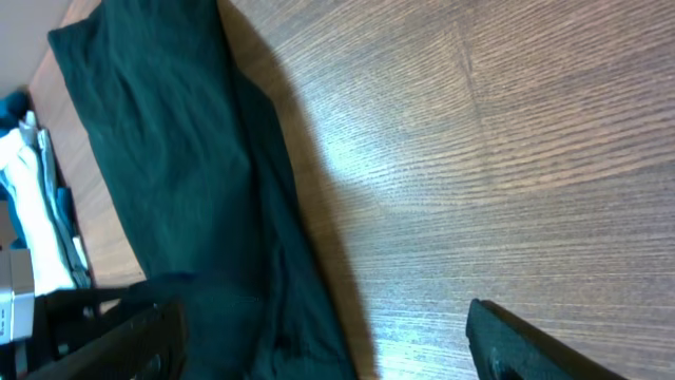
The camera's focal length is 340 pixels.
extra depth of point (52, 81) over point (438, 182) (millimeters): 344
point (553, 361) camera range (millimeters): 61
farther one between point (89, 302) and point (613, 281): point (89, 302)
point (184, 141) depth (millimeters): 320
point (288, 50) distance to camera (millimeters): 259
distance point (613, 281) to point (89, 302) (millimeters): 329
